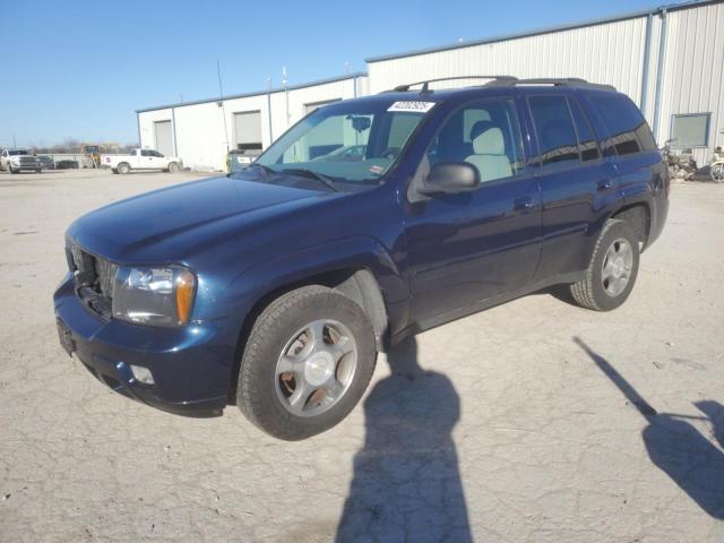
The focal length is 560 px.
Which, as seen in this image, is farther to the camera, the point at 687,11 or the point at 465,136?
the point at 687,11

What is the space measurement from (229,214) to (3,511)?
5.51 feet

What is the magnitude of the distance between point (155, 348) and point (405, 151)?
5.91ft

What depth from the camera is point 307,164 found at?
3.79 meters

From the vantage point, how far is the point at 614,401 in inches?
130

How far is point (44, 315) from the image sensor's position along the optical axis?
16.4ft

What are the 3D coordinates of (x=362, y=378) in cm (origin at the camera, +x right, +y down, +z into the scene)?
(0, 60, 310)

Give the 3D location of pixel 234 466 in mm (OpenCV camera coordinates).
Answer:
(-630, 966, 2752)

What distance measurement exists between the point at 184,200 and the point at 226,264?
1027 millimetres

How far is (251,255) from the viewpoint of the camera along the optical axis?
2.61m

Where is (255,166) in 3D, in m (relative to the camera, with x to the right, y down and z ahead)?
(-0.80, -0.78, 4.15)

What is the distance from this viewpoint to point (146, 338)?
2537 millimetres

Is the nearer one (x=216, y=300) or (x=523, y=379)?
(x=216, y=300)

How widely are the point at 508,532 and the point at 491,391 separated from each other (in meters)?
1.25

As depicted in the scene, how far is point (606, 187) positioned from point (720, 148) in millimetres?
17106

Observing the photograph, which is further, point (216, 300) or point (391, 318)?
point (391, 318)

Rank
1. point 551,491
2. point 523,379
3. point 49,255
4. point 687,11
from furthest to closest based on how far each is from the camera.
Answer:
point 687,11 → point 49,255 → point 523,379 → point 551,491

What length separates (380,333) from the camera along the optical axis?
10.6 feet

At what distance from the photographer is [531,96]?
4.05 meters

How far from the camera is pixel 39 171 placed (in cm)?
3941

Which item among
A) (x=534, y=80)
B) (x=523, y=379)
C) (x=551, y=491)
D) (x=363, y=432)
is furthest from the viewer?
(x=534, y=80)

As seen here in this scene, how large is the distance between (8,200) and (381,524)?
60.2ft

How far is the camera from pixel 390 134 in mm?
3600
